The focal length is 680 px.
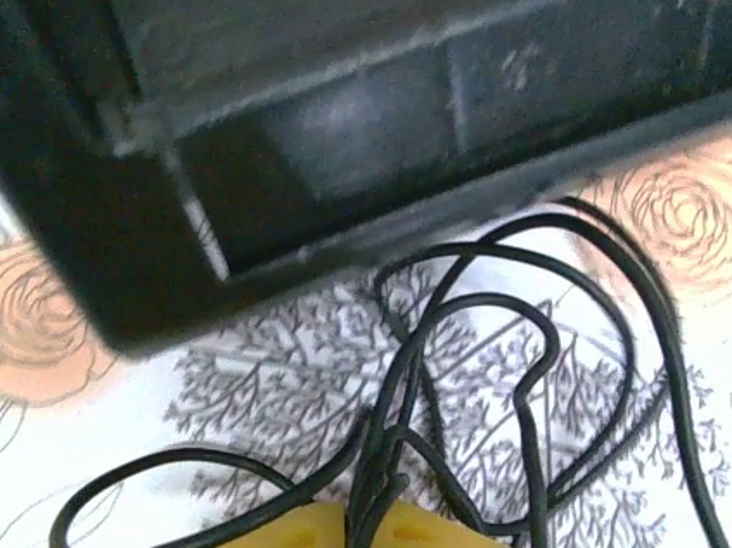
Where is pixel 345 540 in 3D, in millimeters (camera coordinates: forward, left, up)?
(78, 2, -31)

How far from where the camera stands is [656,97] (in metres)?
0.081

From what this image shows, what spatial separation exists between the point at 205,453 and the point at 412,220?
50 millimetres

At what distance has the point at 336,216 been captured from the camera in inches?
2.90

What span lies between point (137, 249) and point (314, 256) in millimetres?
18

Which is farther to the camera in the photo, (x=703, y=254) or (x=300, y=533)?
(x=703, y=254)

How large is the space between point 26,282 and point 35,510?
34mm

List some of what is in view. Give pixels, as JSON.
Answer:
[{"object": "cables", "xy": [542, 375]}]

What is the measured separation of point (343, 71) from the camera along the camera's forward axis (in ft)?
0.217

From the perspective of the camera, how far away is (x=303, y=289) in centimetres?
7.6

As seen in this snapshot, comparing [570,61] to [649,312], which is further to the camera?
[649,312]

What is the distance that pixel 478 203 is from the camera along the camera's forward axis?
0.077 m

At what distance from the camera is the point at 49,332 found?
0.332 ft

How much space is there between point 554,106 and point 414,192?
0.73 inches

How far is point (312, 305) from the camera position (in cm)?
10.5

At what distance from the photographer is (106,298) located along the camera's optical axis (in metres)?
0.067

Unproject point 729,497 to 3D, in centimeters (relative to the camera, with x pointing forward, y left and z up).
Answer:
(10.5, -5.6, -3.4)
